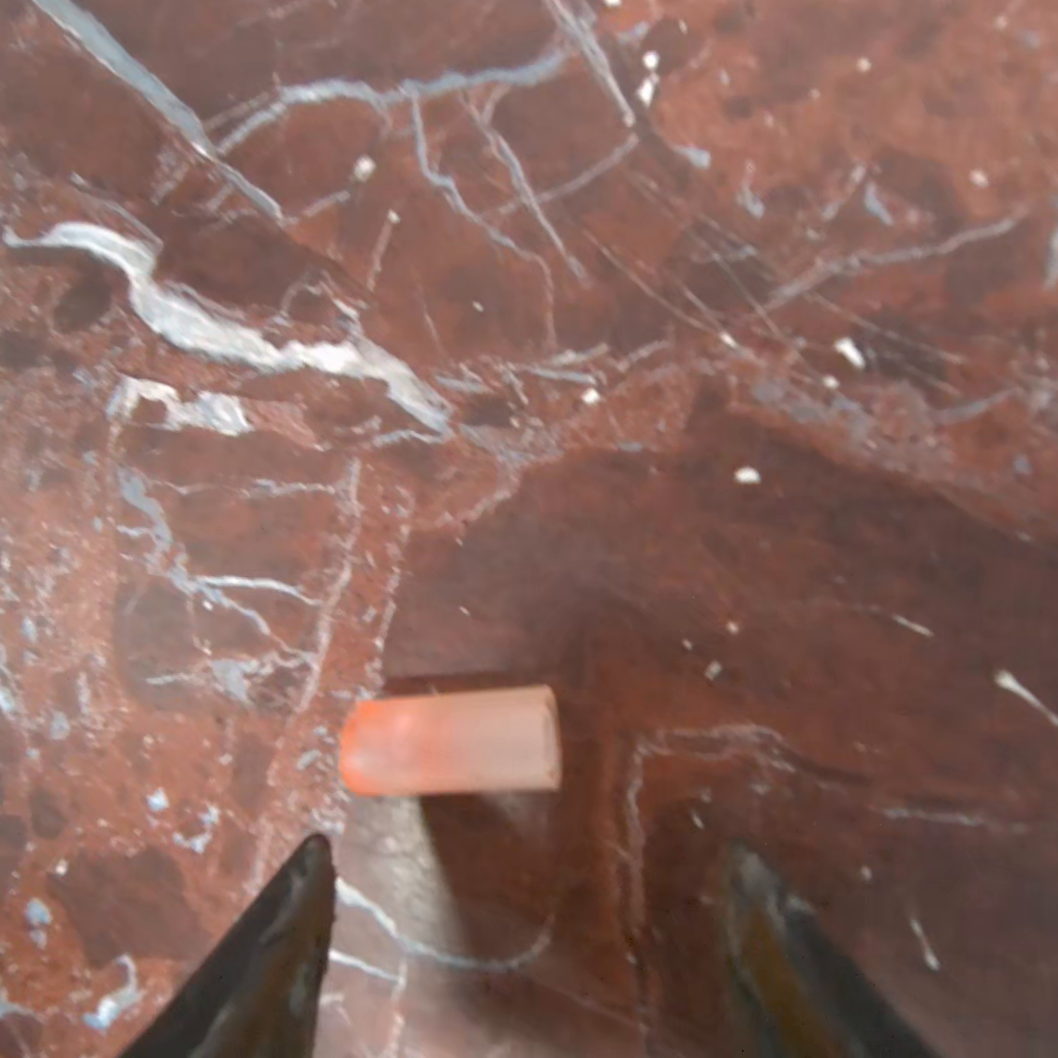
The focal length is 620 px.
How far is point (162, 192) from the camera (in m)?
0.144
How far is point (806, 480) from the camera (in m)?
0.106
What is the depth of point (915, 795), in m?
0.098
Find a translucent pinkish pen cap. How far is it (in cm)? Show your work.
Pixel: (457, 740)
Opposite edges: (340, 746), (558, 737)
Apparent span = √((558 - 340)² + (746 - 737)²) = 218 px
Real span ≈ 3.8 cm
Distance from the camera = focal length · real span / apparent span = 620 · 3.8 / 218 = 10.8 cm
